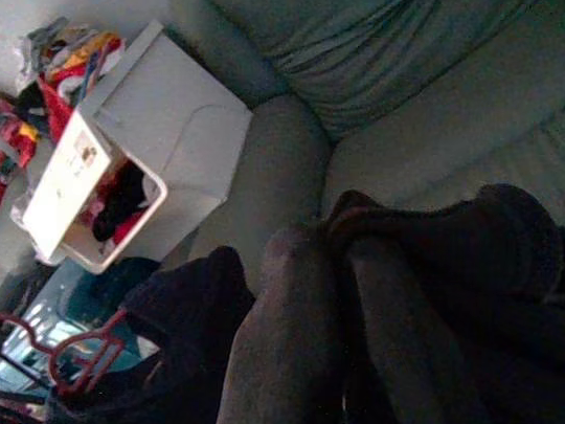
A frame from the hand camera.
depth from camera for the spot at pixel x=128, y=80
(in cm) About 79.2 centimetres.
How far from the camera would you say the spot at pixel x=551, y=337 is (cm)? About 9.4 centimetres.
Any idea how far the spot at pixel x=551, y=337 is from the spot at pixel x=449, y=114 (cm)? About 64.9 centimetres.
